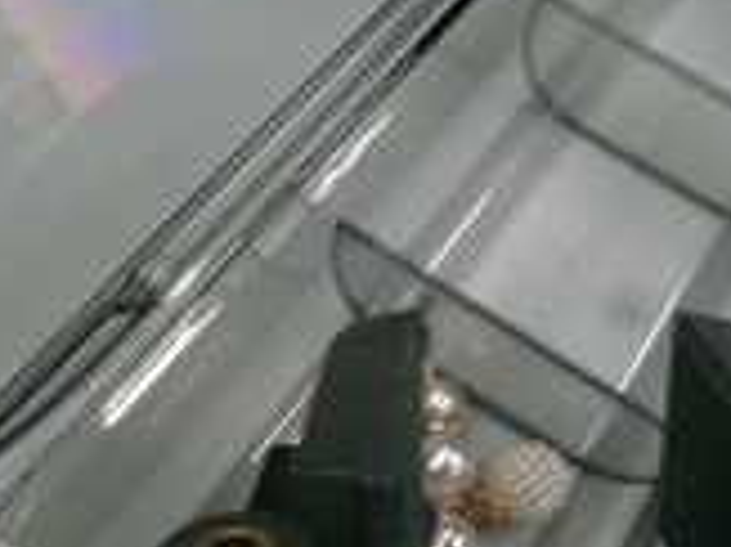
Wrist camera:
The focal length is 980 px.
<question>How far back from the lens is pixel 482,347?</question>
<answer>160 mm.</answer>
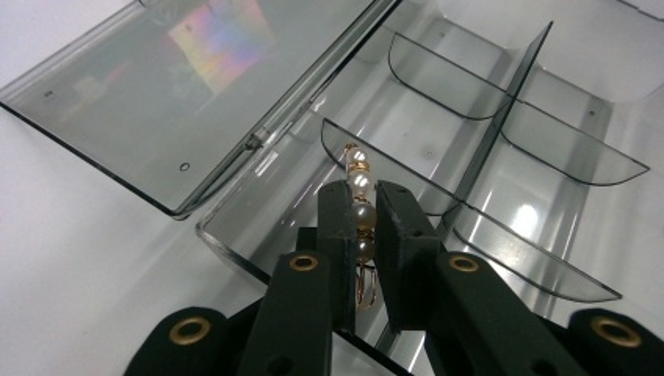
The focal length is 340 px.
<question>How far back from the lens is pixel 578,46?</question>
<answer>201 mm.</answer>
